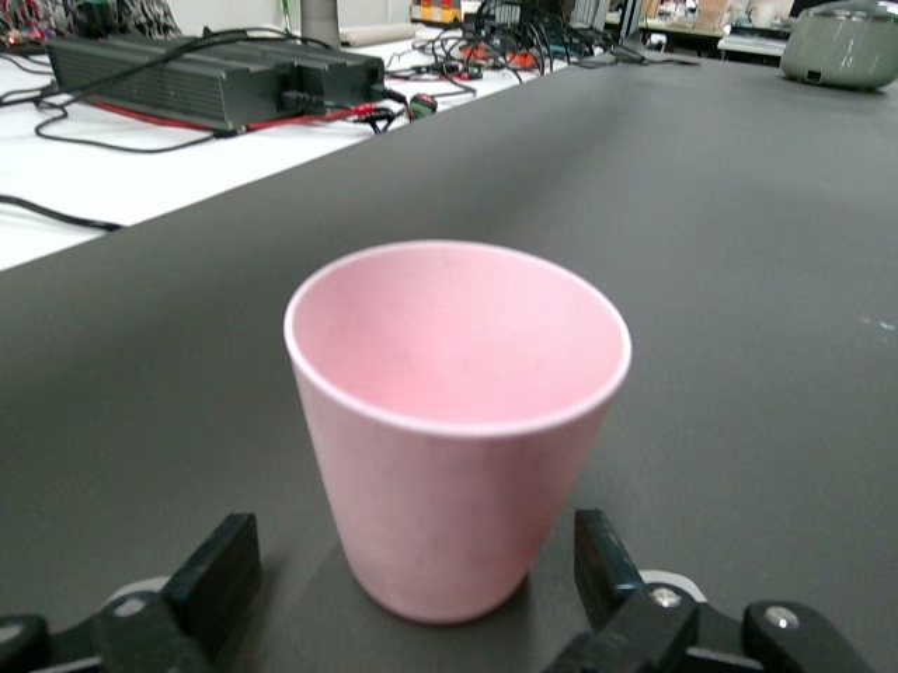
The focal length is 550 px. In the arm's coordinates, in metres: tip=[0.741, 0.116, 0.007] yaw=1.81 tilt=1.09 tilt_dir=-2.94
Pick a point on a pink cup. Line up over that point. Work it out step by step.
Pink cup: pixel (459, 368)
Going straight down, the gripper lands at: (419, 550)
Offset right in the image ≈ 0.009 m
Offset up in the image ≈ 0.029 m
Image right, in the arm's axes = (cos(yaw), sin(yaw)) = (cos(1.81), sin(1.81)) = (-0.237, 0.972)
Image up, in the arm's axes = (-sin(yaw), cos(yaw)) = (-0.972, -0.237)
Move = offset right × image right + offset up × image up = 0.009 × (-0.237, 0.972) + 0.029 × (-0.972, -0.237) = (-0.030, 0.002) m
New position = tip + move = (0.741, 0.116) + (-0.030, 0.002) = (0.711, 0.118) m
Distance to move = √((-0.030)² + 0.002²) = 0.030 m
Lined up already (within 0.02 m)? 0.030 ≥ 0.02, so no
